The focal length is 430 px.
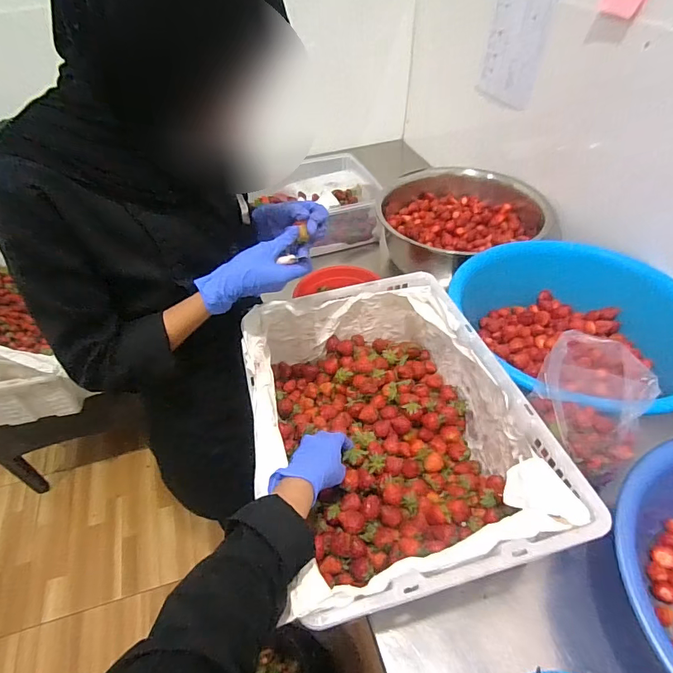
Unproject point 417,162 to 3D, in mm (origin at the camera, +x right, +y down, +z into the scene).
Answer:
(279, -605, 1553)

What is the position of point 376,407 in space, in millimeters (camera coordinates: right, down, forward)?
(64, 116, 698)

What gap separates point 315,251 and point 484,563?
0.824 m

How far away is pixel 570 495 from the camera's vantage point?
0.505m

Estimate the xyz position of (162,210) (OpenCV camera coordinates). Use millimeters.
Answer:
(-224, -162, 552)

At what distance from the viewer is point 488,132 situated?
1.218 metres

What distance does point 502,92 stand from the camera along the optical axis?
1.091 m

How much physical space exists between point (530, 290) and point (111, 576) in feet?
4.511

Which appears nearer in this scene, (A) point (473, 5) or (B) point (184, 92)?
(B) point (184, 92)

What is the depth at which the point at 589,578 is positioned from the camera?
0.590 metres

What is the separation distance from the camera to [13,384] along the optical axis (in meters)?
0.978

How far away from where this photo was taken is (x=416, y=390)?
28.36 inches

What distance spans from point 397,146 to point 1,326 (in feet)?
4.520

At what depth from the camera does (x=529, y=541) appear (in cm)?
45.9

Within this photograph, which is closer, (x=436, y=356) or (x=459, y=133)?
(x=436, y=356)

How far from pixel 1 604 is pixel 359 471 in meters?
1.257

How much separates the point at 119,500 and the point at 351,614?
48.64 inches

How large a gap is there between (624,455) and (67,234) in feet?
2.283

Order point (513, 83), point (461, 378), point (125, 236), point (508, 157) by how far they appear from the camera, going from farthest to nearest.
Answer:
point (508, 157)
point (513, 83)
point (461, 378)
point (125, 236)

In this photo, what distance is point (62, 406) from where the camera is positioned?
107.1 cm

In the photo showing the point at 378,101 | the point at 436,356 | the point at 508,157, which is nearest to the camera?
the point at 436,356

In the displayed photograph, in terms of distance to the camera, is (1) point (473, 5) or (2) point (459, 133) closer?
(1) point (473, 5)

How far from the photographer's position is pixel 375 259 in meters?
1.161
